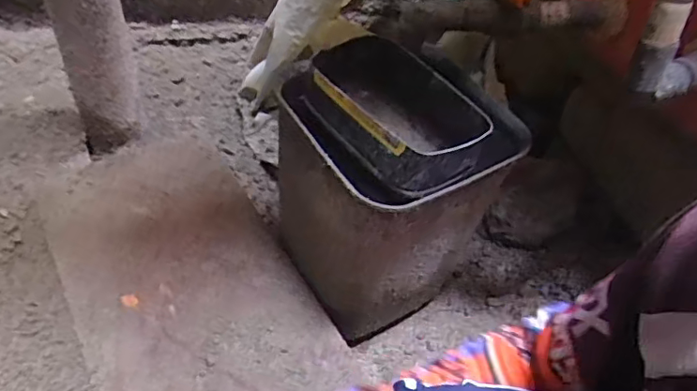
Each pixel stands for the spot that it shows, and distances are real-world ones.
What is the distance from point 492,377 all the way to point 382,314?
25.7cm

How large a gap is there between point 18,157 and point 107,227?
8.64 inches

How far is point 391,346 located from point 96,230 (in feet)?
1.432

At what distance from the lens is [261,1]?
110.2cm

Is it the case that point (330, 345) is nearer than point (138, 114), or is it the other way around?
point (330, 345)

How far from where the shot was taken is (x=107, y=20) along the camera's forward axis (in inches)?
29.62

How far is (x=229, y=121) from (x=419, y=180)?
22.93 inches

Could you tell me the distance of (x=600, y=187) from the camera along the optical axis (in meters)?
0.834

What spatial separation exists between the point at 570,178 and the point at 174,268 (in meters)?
0.596

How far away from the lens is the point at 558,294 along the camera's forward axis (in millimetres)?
816

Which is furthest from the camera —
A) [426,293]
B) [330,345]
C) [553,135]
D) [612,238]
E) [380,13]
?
[380,13]

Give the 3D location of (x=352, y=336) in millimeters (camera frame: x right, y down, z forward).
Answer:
(5, 184, 718)

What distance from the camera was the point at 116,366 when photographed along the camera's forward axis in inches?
24.60

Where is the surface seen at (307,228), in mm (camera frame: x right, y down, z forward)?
(-50, 40, 663)

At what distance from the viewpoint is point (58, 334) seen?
655mm

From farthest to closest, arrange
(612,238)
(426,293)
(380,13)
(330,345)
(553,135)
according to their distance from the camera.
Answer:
(380,13), (553,135), (612,238), (426,293), (330,345)

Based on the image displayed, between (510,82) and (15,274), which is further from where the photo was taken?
(510,82)

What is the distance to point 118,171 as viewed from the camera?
822 mm

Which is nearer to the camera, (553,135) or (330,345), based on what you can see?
(330,345)

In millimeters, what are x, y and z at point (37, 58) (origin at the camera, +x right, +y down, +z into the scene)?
(-564, -248, 992)

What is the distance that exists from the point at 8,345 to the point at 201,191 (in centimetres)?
30.2

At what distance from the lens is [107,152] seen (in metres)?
0.883

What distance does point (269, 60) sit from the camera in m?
0.925
